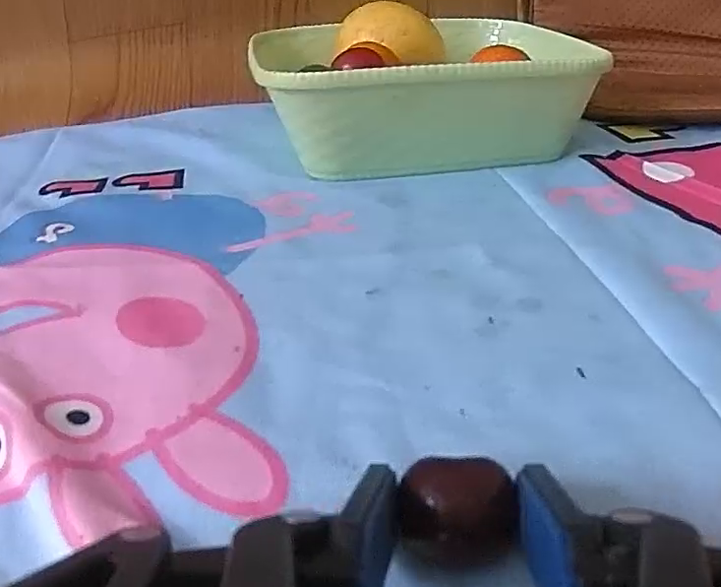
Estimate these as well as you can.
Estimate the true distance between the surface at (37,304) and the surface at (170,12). As the crow flies, the surface at (37,304) to the surface at (170,12) is 31.6cm.
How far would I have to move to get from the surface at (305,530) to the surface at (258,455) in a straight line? The actual distance between the surface at (305,530) and the surface at (258,455) is close to 7.7cm.
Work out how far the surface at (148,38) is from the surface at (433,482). Measured point to point, the surface at (148,38) and the surface at (433,482) are 45.3cm apart.
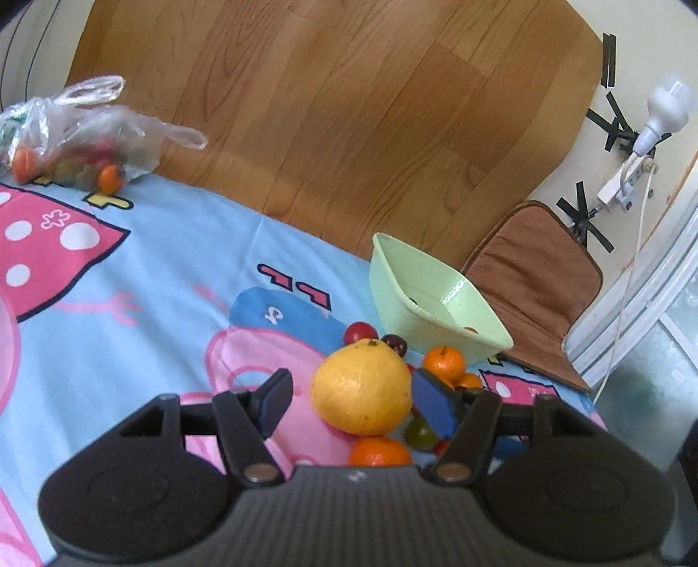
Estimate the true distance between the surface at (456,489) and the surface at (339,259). As the crow flies, the surface at (456,489) to the surface at (339,259) is 37.0cm.
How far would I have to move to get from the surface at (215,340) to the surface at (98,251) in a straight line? The actual distance between the surface at (215,340) and the surface at (98,251) is close to 12.9cm.
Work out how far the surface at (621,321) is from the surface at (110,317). Measured point to point, the surface at (621,321) and the surface at (110,317) are 93.0cm apart.
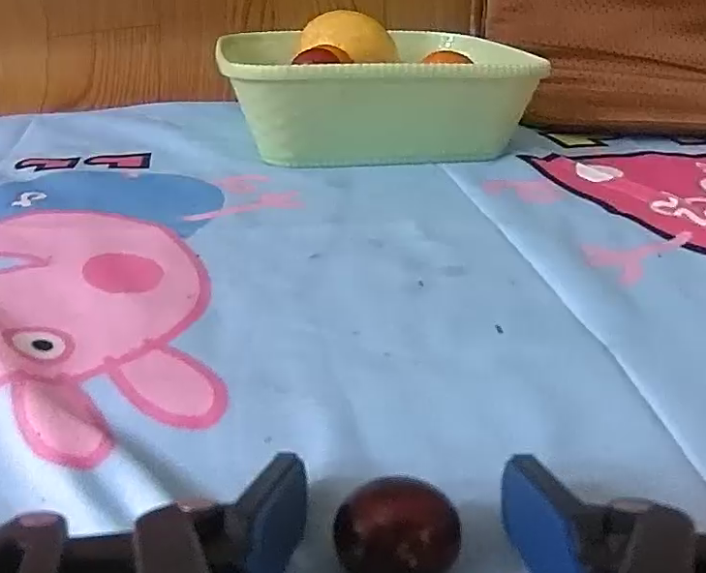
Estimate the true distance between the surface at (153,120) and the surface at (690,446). As the crow flies, the surface at (153,120) to the surface at (690,446) is 38.0cm.
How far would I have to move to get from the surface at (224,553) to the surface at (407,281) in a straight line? The actual distance between the surface at (224,553) and the surface at (407,281) is close to 16.2cm.
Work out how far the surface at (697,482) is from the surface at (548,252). Measured point to point, the surface at (697,482) and the surface at (548,252) are 12.8cm apart.
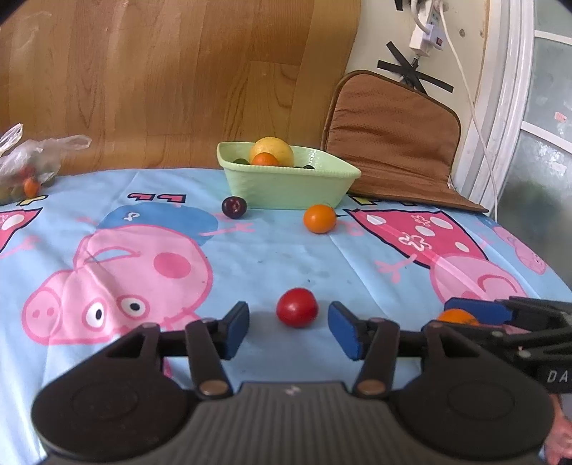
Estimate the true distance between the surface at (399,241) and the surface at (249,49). As the crow flies, the surface at (399,241) to the surface at (249,49) is 38.6cm.
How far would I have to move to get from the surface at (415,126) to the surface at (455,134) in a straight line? The actual distance between the surface at (415,126) and the surface at (455,134) is close to 15.8cm.
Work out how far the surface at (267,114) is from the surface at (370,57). Measured point to point, the surface at (267,114) and the surface at (370,57) are 24.8cm apart.
